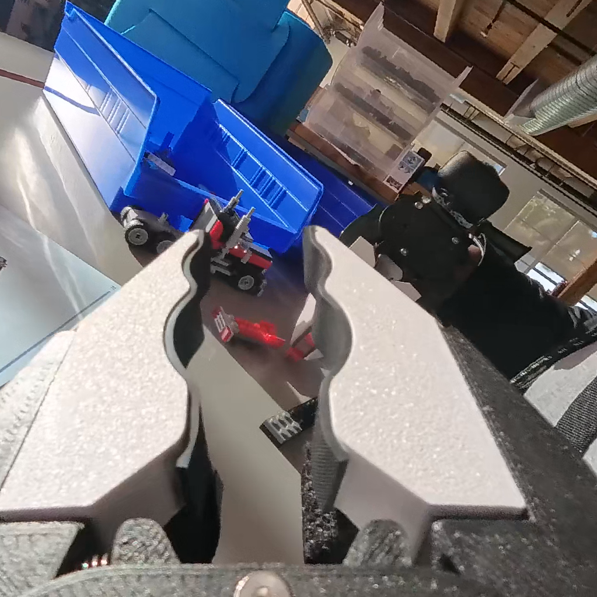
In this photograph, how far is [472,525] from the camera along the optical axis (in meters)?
0.065

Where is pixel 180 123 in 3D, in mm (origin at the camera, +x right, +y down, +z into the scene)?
(-171, -249, 645)

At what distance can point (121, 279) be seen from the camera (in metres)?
0.306

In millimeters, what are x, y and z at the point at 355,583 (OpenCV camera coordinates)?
(6, 31, 54)

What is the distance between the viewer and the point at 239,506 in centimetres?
21.7

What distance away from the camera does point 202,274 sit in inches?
4.74

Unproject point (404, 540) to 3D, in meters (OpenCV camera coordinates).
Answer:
(0.013, 0.030, 0.062)

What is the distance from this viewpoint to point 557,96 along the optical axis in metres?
4.912

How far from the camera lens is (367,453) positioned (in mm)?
72

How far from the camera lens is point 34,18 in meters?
3.598

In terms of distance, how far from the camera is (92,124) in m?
0.416

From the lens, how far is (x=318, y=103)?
1.877m
